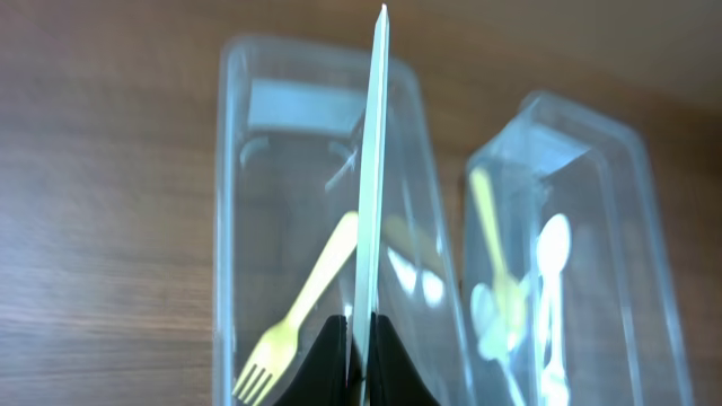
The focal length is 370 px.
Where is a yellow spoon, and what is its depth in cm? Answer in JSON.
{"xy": [510, 294], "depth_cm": 34.4}
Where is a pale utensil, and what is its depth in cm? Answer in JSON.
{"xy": [274, 351], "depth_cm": 26.1}
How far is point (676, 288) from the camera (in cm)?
43.7
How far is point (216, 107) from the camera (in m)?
0.31
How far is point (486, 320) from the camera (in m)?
0.33
